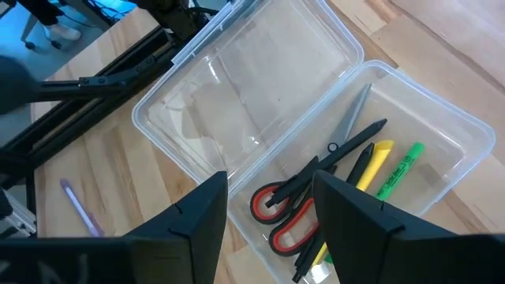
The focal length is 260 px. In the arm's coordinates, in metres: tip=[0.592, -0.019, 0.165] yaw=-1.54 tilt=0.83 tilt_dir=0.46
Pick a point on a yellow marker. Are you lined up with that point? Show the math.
Yellow marker: pixel (383, 147)
Where the gripper would land, going straight down: (332, 217)
Offset right in the image ≈ 0.056 m
Offset up in the image ≈ 0.062 m
Image right, in the arm's axes = (cos(yaw), sin(yaw)) = (cos(-1.54), sin(-1.54)) = (0.031, -1.000)
Image up, in the arm's axes = (-sin(yaw), cos(yaw)) = (1.000, 0.031)
Move = offset right × image right + offset up × image up = 0.056 × (0.031, -1.000) + 0.062 × (1.000, 0.031) = (0.064, -0.054) m
New position = tip + move = (0.592, -0.019) + (0.064, -0.054) = (0.656, -0.073) m
Length of the move = √(0.064² + (-0.054)²) = 0.084 m
Lined up (within 0.02 m)? 0.084 ≥ 0.02, so no
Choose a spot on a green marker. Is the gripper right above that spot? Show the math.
Green marker: pixel (397, 176)
Where the gripper would land, going straight down: (332, 217)
Offset right in the image ≈ 0.063 m
Offset up in the image ≈ 0.034 m
Image right, in the arm's axes = (cos(yaw), sin(yaw)) = (cos(-1.54), sin(-1.54)) = (0.031, -1.000)
Image up, in the arm's axes = (-sin(yaw), cos(yaw)) = (1.000, 0.031)
Move = offset right × image right + offset up × image up = 0.063 × (0.031, -1.000) + 0.034 × (1.000, 0.031) = (0.036, -0.062) m
New position = tip + move = (0.592, -0.019) + (0.036, -0.062) = (0.628, -0.081) m
Length of the move = √(0.036² + (-0.062)²) = 0.072 m
Lined up (within 0.02 m)? 0.072 ≥ 0.02, so no
